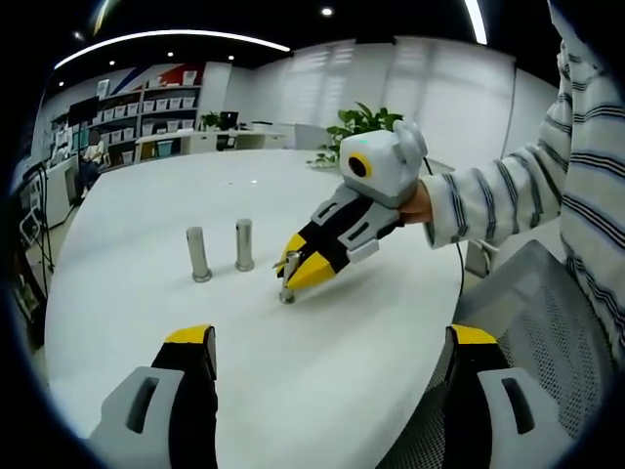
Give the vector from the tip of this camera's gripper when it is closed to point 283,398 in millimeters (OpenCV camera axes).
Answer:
(-38, 69, 13)

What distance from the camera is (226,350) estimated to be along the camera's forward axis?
0.152 metres

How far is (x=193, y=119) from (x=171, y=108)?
2.351ft

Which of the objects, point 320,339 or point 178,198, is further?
point 178,198

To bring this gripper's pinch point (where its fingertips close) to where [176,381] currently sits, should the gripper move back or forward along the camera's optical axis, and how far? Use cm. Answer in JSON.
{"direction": "back", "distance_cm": 6.9}

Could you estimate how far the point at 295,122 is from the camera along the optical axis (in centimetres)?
345.3

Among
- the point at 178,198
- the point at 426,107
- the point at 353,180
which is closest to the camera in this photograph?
the point at 353,180

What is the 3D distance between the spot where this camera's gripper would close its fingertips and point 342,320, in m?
0.105

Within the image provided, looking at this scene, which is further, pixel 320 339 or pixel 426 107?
pixel 426 107

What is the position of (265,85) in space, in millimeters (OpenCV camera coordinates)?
(-1462, -3667, 3776)

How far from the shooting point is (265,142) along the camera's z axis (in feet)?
9.626

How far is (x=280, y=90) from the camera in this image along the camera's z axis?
3.503m

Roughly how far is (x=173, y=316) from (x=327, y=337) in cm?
16.5

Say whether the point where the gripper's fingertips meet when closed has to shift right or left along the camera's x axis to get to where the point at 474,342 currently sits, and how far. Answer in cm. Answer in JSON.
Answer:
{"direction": "right", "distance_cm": 7.1}

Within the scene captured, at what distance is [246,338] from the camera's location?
170 millimetres

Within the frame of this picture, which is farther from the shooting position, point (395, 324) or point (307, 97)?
point (307, 97)

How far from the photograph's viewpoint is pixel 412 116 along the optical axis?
6.975 feet

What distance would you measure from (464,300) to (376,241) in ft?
0.733

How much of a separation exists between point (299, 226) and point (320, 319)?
8.33 inches

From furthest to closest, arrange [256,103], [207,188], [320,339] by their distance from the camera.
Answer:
1. [256,103]
2. [207,188]
3. [320,339]

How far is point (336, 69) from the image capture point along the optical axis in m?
2.580

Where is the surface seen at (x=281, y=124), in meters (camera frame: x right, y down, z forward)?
(-0.905, -2.323, 3.668)

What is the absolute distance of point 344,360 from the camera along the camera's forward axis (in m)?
0.172

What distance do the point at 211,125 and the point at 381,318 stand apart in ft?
11.893

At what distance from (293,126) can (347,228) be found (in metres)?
3.947

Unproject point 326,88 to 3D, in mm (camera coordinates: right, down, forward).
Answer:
(3, -2537, 2813)

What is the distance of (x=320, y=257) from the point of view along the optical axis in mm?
198
